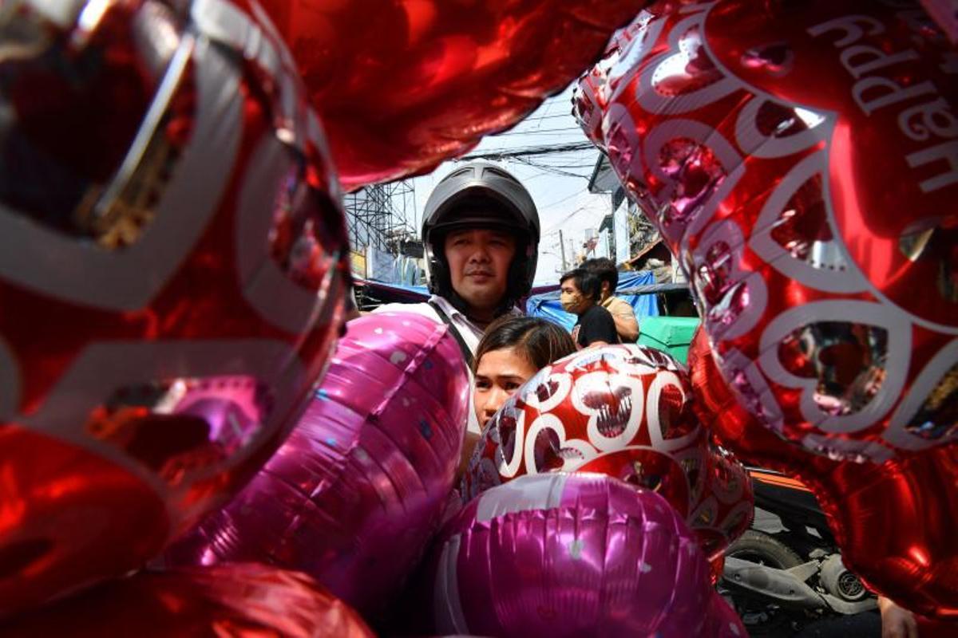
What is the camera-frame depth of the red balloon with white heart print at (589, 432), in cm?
103.1
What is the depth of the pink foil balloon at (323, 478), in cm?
70.6
